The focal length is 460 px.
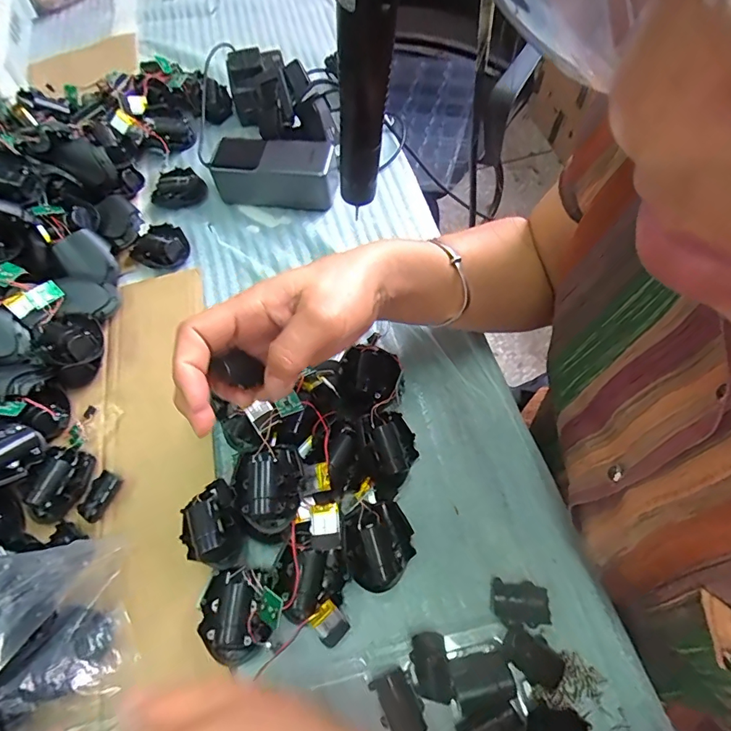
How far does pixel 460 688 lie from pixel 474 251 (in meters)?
0.304

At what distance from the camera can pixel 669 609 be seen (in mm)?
228

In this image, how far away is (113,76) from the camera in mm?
543

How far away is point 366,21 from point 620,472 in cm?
30.4

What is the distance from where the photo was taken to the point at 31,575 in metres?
0.275

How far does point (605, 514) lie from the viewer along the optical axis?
0.855 ft

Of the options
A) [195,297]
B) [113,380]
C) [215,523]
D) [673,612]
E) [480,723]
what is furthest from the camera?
[195,297]

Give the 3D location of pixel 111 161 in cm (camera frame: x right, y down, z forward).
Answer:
(-28.2, -22.7, 50.7)

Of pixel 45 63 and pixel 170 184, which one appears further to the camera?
pixel 45 63

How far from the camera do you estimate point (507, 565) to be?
1.111 feet

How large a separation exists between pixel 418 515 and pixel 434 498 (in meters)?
0.018

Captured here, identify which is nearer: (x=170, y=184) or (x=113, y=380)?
(x=113, y=380)

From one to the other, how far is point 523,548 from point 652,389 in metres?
0.172

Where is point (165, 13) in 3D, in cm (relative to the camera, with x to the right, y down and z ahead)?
(-30.5, -53.7, 69.7)

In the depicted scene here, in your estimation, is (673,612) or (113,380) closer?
(673,612)

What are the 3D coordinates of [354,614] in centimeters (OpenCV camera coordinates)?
(-0.8, 17.7, 32.5)

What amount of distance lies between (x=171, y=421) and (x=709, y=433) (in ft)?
1.228

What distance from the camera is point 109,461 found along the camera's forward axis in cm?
39.0

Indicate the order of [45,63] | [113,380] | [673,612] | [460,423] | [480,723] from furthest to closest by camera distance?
[45,63], [113,380], [460,423], [480,723], [673,612]

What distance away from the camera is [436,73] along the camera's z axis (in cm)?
104.0

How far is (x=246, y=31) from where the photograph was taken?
0.659 meters

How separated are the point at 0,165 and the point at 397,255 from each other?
1.357 feet

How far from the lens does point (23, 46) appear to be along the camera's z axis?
677 mm
